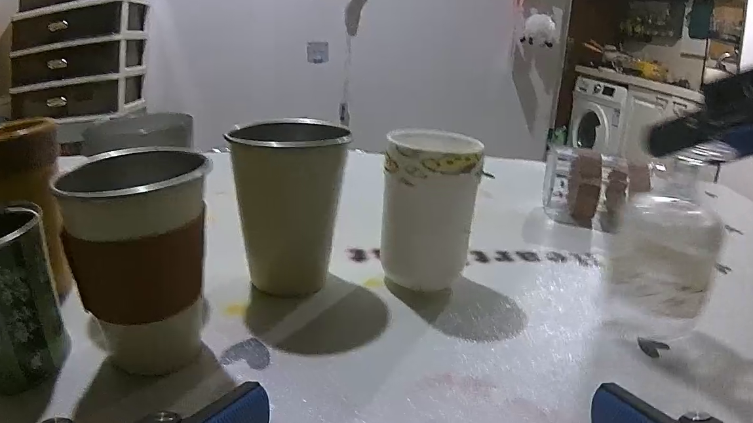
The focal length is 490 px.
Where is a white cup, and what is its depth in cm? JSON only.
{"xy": [432, 171], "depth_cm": 27.8}
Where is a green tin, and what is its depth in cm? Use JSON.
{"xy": [14, 263], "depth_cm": 16.7}
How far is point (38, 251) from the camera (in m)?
0.18
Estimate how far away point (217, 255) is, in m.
0.34
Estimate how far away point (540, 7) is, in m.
1.12
